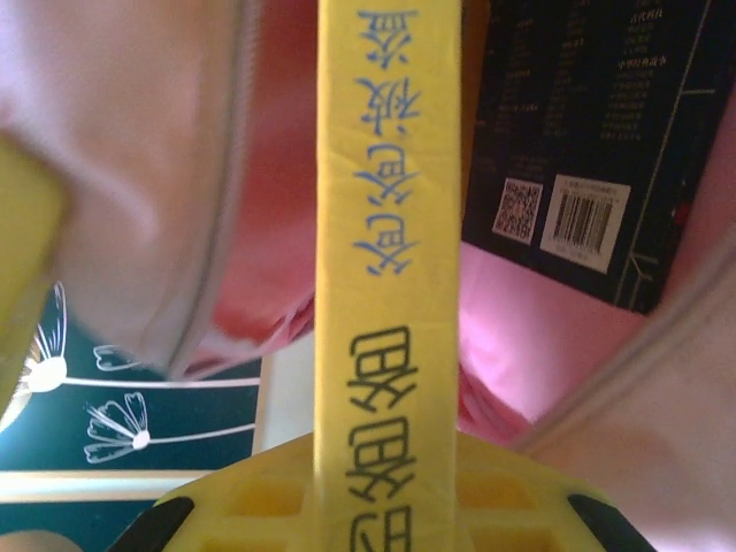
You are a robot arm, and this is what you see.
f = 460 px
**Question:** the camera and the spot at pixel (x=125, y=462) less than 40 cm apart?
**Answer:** nope

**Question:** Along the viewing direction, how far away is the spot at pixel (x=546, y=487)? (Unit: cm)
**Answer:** 6.4 cm

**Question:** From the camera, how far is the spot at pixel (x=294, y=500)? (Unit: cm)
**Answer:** 7.0 cm

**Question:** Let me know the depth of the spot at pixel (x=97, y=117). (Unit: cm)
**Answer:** 7.9 cm

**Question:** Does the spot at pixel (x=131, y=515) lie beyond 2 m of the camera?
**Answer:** nope

